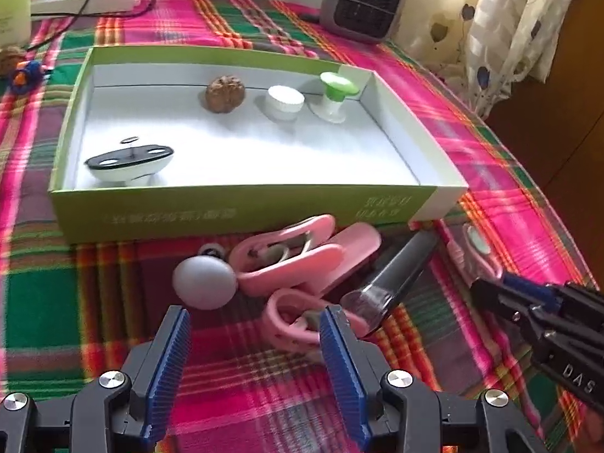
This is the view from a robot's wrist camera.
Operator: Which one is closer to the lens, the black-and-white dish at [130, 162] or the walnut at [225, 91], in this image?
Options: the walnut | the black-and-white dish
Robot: the black-and-white dish
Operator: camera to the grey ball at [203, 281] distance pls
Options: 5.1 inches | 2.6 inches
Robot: 5.1 inches
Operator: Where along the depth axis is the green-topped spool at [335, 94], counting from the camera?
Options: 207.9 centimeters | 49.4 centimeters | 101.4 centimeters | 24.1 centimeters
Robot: 24.1 centimeters
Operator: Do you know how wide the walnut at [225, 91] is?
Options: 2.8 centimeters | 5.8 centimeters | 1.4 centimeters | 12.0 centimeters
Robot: 2.8 centimeters
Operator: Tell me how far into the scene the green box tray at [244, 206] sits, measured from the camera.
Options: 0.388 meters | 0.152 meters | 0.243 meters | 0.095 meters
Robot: 0.152 meters
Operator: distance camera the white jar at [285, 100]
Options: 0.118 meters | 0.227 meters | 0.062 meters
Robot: 0.227 meters
